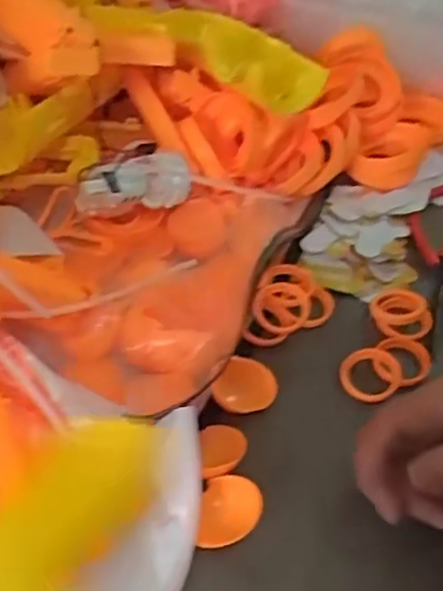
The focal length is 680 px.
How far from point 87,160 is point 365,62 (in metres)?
0.25

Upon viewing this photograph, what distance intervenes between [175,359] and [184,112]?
0.20 m

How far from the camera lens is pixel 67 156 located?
18.49 inches

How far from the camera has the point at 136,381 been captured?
393mm

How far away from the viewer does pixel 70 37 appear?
39.0 centimetres

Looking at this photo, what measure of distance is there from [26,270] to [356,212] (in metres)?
0.25

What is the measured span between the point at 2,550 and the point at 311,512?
0.16m

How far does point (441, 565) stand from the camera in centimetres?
35.1

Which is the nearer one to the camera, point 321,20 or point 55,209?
point 55,209

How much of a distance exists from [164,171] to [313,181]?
0.13m

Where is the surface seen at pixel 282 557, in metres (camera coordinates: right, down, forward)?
(0.032, 0.137, 0.347)

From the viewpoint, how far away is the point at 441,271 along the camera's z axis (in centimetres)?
49.4

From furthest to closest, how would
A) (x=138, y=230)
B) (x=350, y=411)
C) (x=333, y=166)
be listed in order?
(x=333, y=166) > (x=138, y=230) > (x=350, y=411)

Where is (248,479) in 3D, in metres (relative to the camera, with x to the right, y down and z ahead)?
(0.014, 0.097, 0.354)

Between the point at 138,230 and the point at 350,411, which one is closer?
the point at 350,411

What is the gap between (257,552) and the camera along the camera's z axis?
1.132 feet

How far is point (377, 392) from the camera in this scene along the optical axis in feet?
1.38

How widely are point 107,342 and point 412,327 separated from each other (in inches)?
7.81

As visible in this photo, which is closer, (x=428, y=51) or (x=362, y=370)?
(x=362, y=370)

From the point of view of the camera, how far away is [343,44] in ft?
1.84

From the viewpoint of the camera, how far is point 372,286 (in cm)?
48.1

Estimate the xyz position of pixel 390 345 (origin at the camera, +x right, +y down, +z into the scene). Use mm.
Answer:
(109, 33, 444)

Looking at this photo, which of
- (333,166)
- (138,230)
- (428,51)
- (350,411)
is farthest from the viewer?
(428,51)
